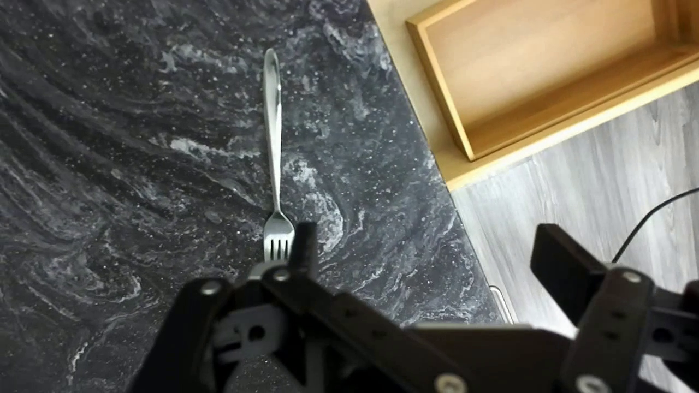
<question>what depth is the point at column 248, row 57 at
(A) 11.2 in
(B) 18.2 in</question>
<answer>A</answer>
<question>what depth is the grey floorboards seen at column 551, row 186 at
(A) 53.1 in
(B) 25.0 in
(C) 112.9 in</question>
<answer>A</answer>
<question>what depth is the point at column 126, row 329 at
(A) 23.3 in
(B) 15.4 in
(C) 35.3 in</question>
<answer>B</answer>
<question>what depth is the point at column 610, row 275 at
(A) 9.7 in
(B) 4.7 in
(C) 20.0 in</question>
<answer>B</answer>
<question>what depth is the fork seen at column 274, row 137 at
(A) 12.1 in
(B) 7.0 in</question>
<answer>A</answer>
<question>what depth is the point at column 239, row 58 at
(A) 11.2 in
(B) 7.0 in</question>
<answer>A</answer>
